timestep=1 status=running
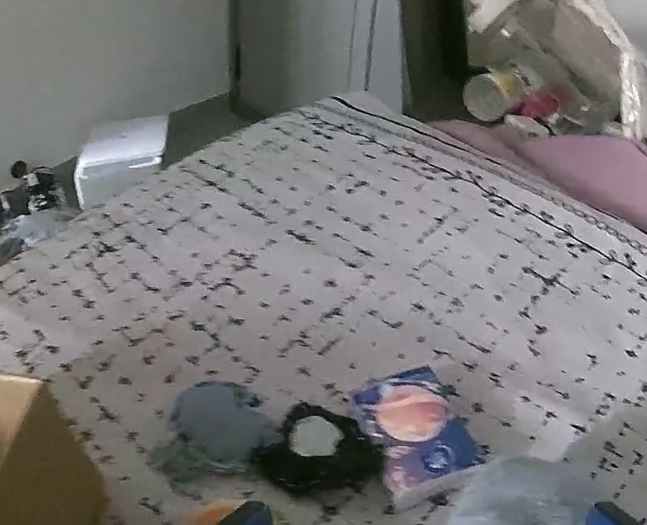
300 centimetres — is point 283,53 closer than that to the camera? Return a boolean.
True

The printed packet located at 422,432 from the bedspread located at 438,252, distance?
About 17.0 centimetres

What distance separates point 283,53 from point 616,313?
About 125.4 centimetres

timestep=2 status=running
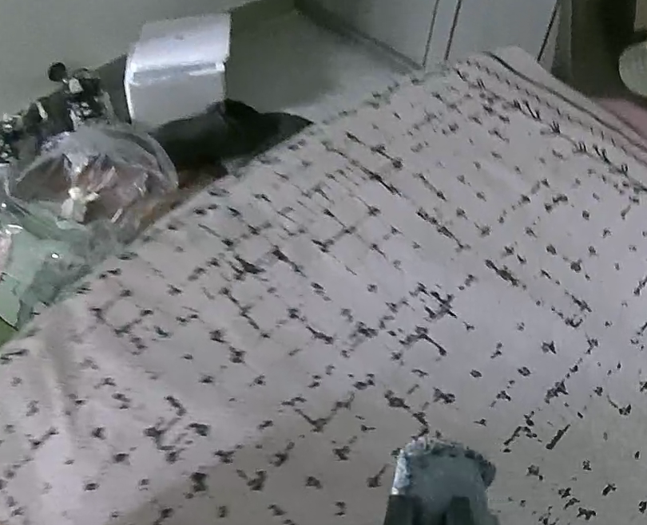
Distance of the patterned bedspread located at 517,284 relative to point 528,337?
About 3.6 centimetres

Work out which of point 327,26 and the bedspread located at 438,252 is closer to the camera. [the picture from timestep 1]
The bedspread located at 438,252

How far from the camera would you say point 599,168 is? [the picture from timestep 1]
About 54.4 centimetres

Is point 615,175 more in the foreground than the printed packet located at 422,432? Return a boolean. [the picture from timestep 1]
False

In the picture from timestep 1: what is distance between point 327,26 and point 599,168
About 93.5 centimetres

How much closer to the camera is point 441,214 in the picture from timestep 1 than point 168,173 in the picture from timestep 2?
54.2 centimetres

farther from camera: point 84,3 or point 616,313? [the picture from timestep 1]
Point 84,3

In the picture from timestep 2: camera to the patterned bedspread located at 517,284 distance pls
About 34.6 centimetres

